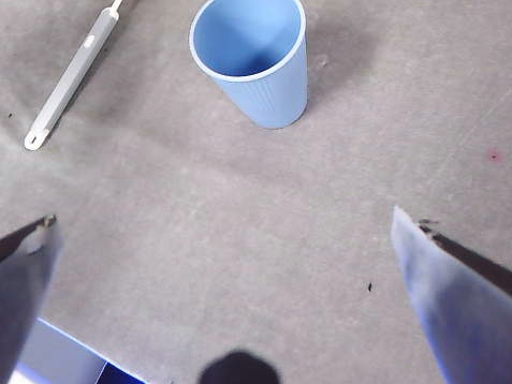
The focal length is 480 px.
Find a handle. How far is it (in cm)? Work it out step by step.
Pixel: (107, 18)
Endpoints: (28, 149), (113, 9)
Span in pixels = √((113 − 28)² + (149 − 9)²) = 164 px
True span ≈ 16.9 cm
Depth = focal length × true span / span in pixels = 480 × 16.9 / 164 = 49.5 cm
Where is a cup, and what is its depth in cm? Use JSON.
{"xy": [248, 44], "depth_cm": 40.1}
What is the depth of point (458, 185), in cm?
36.1
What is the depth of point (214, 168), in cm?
42.2
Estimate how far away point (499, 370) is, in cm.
9.2
